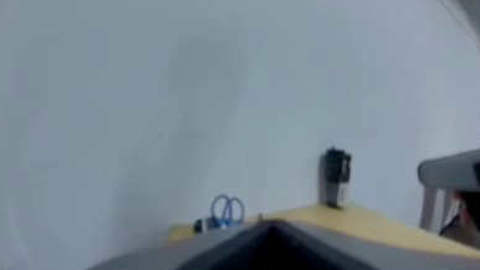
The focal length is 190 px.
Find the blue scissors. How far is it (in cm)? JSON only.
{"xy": [226, 219], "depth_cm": 36.1}
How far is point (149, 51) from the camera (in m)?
0.41
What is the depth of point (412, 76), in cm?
84.2
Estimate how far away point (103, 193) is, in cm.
37.4
